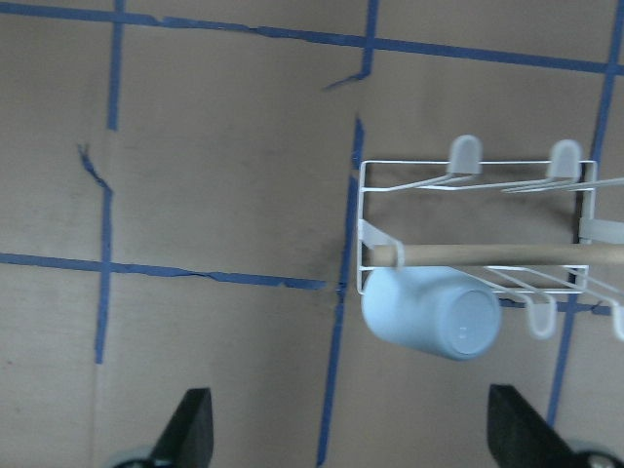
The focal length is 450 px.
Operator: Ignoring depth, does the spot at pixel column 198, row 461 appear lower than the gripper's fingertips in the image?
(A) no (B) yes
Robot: (B)
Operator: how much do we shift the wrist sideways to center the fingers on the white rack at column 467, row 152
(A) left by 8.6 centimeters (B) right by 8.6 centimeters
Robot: (B)
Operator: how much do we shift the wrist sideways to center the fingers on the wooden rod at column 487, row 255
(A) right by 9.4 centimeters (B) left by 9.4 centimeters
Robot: (A)
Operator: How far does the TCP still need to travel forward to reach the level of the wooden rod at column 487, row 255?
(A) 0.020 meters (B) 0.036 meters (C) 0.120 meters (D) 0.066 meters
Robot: (C)
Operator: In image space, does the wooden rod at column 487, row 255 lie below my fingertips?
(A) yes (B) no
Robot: (B)
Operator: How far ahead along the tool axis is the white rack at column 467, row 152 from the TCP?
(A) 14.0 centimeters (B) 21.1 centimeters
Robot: (A)
